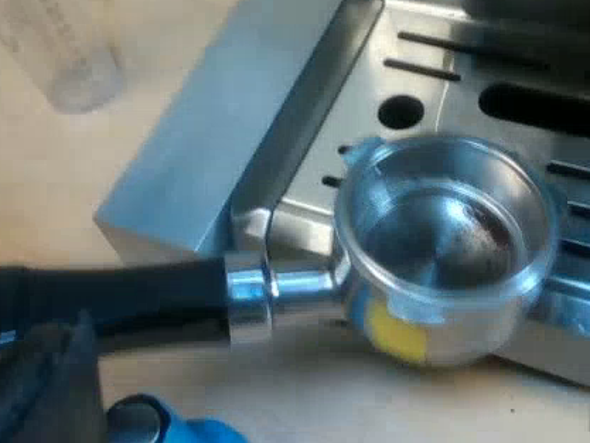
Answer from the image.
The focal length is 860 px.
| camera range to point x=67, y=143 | 45.3 cm. |
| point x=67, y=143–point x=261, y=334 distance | 23.9 cm. |
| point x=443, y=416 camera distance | 33.0 cm. |
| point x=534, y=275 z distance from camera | 21.7 cm. |
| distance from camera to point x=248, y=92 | 37.6 cm. |
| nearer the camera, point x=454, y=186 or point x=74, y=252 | Point x=454, y=186. |
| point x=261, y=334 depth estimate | 25.2 cm. |
